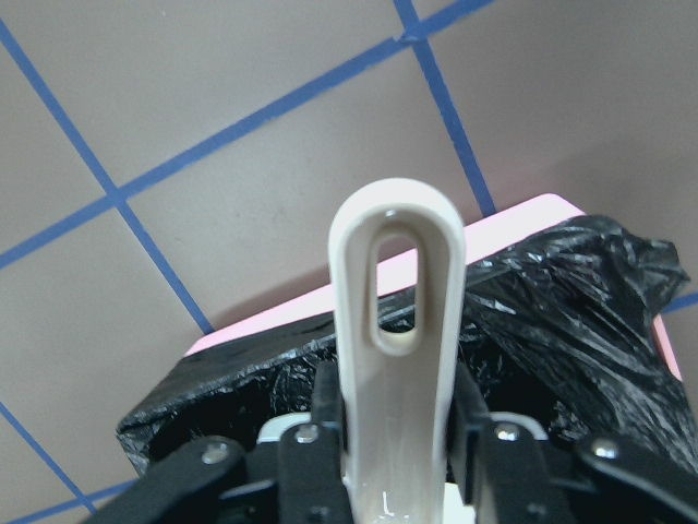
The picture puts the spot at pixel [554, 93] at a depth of 313 mm.
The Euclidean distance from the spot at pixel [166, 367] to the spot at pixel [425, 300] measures 363 mm.
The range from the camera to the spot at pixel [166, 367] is 433 mm.
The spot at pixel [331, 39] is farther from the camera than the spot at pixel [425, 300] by 187 mm.
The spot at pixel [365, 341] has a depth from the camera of 132 mm.
